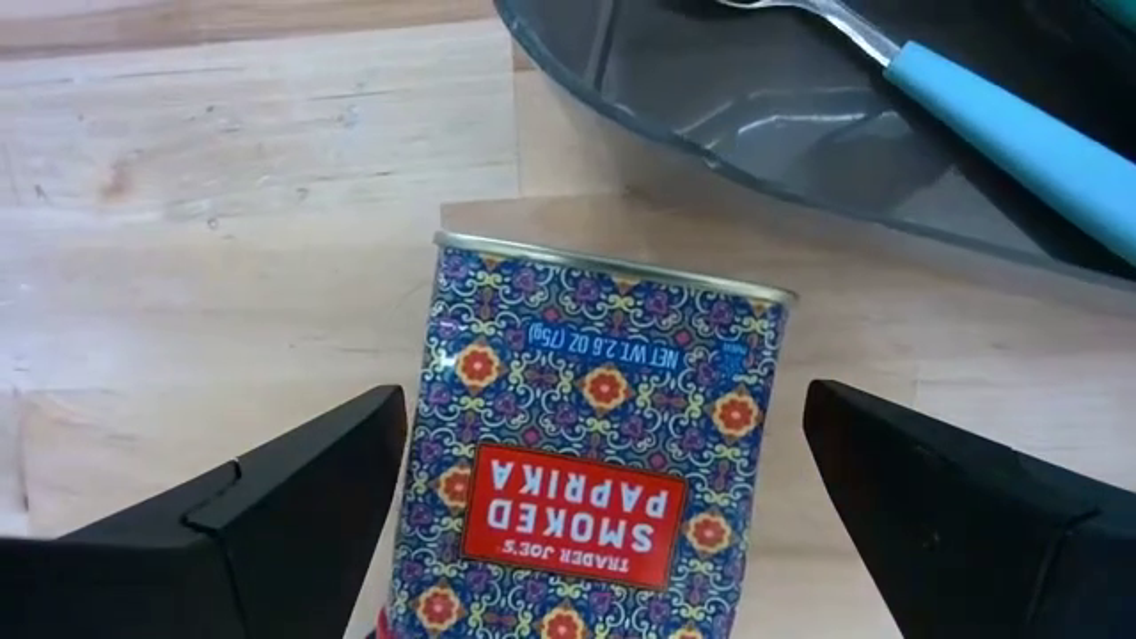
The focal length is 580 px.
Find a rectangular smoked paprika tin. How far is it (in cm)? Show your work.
Position in the image: (600, 357)
Endpoints: (412, 435), (752, 487)
Size in the image = sqrt((752 - 412)^2 + (487 - 435)^2) = 344 px
Actual size: about 5.7 cm
Distance = focal length * actual size / size in the image = 580 * 5.7 / 344 = 9.6 cm
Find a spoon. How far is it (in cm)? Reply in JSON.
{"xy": [1062, 165], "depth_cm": 11.6}
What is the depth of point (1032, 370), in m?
0.135
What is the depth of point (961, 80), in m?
0.121
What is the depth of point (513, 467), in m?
0.093
